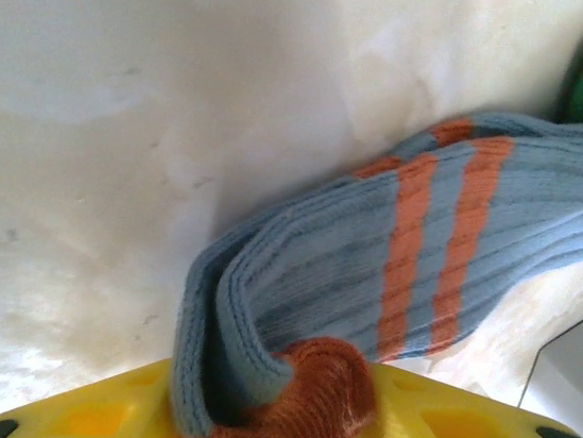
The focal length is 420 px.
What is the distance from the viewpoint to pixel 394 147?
0.09 m

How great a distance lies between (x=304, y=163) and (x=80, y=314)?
53 mm

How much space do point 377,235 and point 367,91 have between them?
3.4 centimetres

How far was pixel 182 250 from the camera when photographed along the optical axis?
3.21 inches

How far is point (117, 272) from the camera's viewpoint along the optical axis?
0.254 ft

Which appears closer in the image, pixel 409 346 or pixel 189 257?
pixel 189 257

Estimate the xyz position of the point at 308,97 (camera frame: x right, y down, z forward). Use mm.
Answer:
(3, -21, 72)

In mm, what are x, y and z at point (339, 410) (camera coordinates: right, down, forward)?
(9, 36, 77)

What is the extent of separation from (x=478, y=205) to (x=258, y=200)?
5.8 cm

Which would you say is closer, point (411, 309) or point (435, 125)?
point (435, 125)

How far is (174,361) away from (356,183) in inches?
1.97

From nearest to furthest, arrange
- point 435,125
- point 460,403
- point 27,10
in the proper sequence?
point 27,10
point 460,403
point 435,125

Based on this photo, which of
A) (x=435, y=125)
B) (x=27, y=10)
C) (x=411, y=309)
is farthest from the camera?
(x=411, y=309)

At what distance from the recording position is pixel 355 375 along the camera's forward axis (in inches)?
3.20

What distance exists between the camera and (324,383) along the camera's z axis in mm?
77

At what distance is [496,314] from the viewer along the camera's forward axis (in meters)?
0.20

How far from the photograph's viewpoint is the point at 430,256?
0.366 feet

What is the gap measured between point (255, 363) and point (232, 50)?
0.175 feet

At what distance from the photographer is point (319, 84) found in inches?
2.81

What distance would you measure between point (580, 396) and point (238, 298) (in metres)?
0.30

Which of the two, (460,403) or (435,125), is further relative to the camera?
(435,125)

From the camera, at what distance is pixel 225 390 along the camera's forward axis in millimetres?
82

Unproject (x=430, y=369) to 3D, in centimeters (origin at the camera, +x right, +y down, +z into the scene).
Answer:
(7.0, 7.6, 21.2)
